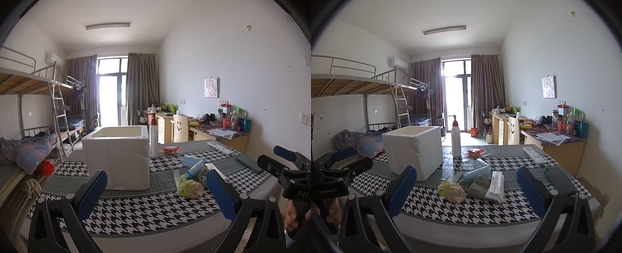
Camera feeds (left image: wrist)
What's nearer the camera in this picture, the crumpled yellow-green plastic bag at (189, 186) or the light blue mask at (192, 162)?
I'd say the crumpled yellow-green plastic bag.
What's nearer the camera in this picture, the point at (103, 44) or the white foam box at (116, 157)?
I'd say the white foam box at (116, 157).
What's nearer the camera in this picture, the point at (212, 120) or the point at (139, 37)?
I'd say the point at (212, 120).
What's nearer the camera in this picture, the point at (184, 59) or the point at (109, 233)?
I'd say the point at (109, 233).
